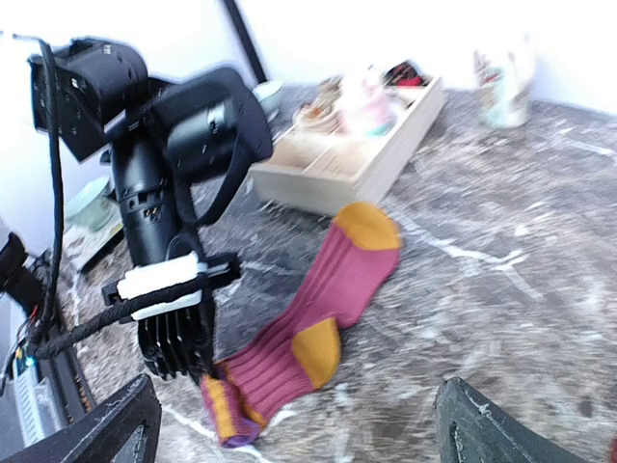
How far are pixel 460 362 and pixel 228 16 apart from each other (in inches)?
37.11

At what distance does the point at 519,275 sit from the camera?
9.11 inches

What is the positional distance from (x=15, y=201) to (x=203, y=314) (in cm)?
70.1

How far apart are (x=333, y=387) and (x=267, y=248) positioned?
0.178 m

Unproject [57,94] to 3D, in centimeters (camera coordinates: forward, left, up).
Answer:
(15.8, 15.3, 8.7)

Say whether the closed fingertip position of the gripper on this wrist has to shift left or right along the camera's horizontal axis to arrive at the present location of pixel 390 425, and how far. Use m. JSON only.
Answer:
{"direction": "right", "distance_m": 0.060}

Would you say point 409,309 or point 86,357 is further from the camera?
point 86,357

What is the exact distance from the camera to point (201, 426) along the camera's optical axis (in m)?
0.225

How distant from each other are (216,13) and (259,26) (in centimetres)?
12.9

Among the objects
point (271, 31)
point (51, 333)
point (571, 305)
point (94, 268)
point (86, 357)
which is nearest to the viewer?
point (571, 305)

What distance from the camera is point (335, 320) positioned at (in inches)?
9.25

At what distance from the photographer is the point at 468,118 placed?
0.431m

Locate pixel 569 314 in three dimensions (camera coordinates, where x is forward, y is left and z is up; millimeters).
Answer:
(189, -206, -63)

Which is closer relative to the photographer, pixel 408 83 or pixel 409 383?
pixel 409 383

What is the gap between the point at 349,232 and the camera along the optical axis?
0.308m

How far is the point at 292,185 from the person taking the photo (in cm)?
36.9

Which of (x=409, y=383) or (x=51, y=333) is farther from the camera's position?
(x=51, y=333)

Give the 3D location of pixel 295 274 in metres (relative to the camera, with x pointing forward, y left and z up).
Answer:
(0.317, 0.004, -0.041)

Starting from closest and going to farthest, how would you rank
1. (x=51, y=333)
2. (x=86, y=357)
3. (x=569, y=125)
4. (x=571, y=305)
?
(x=571, y=305), (x=86, y=357), (x=569, y=125), (x=51, y=333)

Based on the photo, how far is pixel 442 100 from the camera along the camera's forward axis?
46.3 centimetres

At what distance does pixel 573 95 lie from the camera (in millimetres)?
384

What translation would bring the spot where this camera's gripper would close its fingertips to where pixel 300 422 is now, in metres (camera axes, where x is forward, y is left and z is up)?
(0.115, 0.000, -0.083)

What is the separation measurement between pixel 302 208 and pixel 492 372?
0.272m

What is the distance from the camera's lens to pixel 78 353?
32.7 cm

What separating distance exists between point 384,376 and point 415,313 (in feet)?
0.189

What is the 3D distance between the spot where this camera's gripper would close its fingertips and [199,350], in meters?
0.066

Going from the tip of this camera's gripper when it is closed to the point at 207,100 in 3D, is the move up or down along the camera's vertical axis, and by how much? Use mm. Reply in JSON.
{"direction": "up", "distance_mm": 131}
